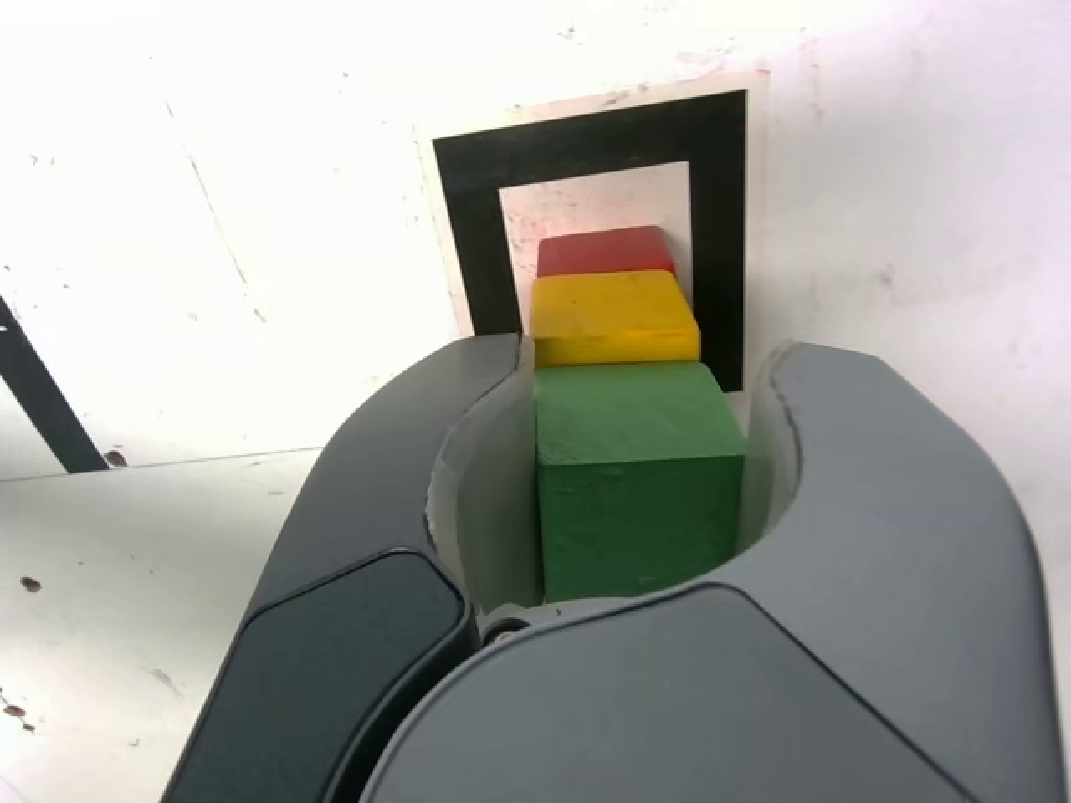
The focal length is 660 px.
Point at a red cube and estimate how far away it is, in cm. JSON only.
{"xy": [638, 246], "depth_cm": 20.4}
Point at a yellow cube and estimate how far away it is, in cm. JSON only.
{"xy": [593, 318], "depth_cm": 15.8}
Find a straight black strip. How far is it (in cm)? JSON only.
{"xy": [24, 372], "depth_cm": 25.5}
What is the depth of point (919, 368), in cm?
24.3
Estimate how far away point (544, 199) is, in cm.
21.4
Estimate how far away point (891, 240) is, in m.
0.217
